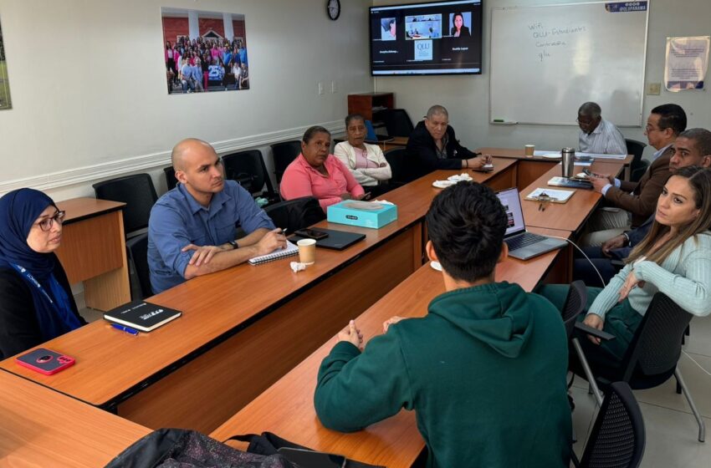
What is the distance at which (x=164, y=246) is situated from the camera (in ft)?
8.76

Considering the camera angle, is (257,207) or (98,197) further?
(98,197)

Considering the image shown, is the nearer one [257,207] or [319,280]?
[319,280]

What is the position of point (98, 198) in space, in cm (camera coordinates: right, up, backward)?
(-195, 27, -439)

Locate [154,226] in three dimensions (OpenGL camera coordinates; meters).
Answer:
(-0.95, 0.03, -2.73)

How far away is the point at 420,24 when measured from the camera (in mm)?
7320

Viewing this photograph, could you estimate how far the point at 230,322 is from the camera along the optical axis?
215 centimetres

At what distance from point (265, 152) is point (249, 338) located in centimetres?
414

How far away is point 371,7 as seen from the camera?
766 centimetres

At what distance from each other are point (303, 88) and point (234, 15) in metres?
1.26

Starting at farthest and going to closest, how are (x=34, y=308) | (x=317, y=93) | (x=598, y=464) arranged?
1. (x=317, y=93)
2. (x=34, y=308)
3. (x=598, y=464)

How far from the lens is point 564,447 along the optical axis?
143 centimetres

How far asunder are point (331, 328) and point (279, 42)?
13.8ft

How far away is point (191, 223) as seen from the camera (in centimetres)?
291

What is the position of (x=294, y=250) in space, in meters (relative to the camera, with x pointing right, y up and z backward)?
(-0.31, -0.08, -2.90)

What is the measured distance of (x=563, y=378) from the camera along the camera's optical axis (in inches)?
53.2

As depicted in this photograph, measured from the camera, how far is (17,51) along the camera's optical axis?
12.9 feet

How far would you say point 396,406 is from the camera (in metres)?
1.30

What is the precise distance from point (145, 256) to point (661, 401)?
2675 mm

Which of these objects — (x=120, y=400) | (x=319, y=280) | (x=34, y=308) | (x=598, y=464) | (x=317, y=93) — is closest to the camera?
(x=598, y=464)

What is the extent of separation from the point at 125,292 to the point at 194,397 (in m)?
2.52

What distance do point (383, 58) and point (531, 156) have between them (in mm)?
2864

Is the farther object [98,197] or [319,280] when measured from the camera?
[98,197]
